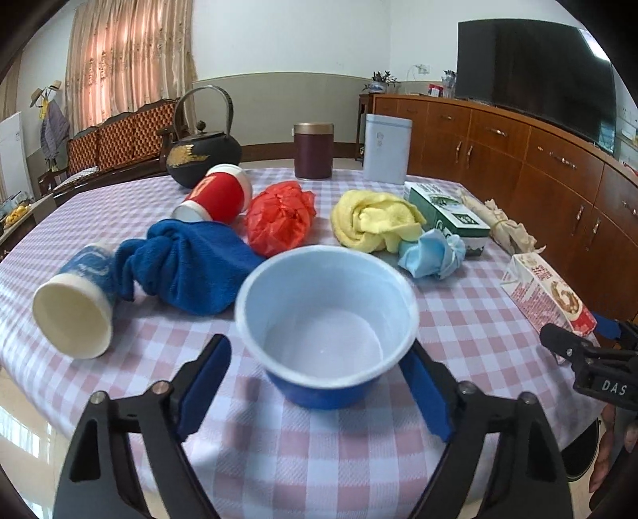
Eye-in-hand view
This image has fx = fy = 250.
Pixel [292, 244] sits 20 cm from the camera.
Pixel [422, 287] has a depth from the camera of 19 cm.
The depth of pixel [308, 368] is 13 cm.
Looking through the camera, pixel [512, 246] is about 22 cm away.
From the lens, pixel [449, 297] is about 18 cm away.
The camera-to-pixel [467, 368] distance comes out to 13 cm.
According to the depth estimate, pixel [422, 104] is 118 cm from the camera.
